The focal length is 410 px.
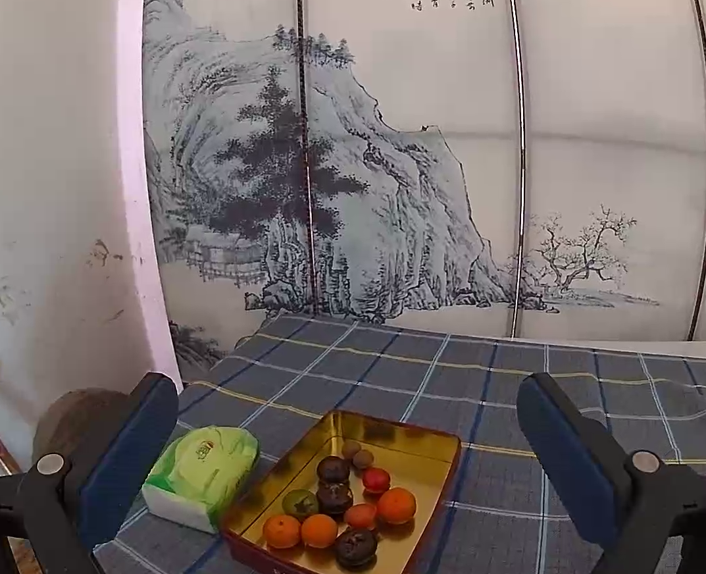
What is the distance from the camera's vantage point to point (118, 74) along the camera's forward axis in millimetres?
909

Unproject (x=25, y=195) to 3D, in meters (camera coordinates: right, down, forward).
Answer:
(-0.775, -0.200, 0.712)

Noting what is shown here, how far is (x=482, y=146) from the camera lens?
809 millimetres

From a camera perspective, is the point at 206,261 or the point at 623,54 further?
the point at 206,261

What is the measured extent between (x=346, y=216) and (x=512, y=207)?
1.243 ft

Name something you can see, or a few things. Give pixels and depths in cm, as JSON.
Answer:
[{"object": "folding screen", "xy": [482, 141], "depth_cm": 80.4}, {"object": "red tin", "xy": [351, 509], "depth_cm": 36.7}, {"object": "green tissue pack", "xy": [206, 470], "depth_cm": 37.7}, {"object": "desk", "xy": [495, 480], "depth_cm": 42.2}]

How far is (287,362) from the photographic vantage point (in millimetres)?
732

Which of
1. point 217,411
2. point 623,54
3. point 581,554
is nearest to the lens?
point 581,554

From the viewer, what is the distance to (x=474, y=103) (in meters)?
0.781

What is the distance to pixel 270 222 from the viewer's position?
965 mm

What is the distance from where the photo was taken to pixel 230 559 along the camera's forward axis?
323mm

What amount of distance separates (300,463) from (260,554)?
0.162 meters

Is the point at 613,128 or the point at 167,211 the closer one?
the point at 613,128

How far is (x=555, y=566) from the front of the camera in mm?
287

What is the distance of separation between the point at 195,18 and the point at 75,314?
84.2 cm

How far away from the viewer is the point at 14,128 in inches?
25.11

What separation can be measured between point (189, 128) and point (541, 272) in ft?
3.074

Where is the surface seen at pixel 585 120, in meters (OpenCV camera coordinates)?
(0.510, -0.351, 0.722)
